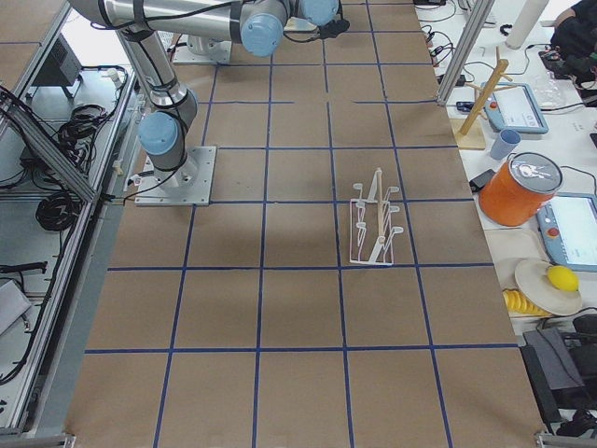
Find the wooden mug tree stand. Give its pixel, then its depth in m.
(482, 95), 1.253 m
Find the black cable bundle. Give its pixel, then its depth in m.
(58, 212), 1.969 m
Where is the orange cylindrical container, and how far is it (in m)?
(526, 181), 1.057 m
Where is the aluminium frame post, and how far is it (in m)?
(478, 18), 1.100 m
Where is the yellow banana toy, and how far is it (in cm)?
(516, 301), 104.2 cm
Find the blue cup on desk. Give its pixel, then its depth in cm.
(506, 141), 130.2 cm
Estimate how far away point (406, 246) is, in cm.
109.1
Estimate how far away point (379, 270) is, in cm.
105.7
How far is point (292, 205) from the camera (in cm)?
117.5
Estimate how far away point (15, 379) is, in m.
1.507
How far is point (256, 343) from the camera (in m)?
0.954
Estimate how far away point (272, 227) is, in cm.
113.0
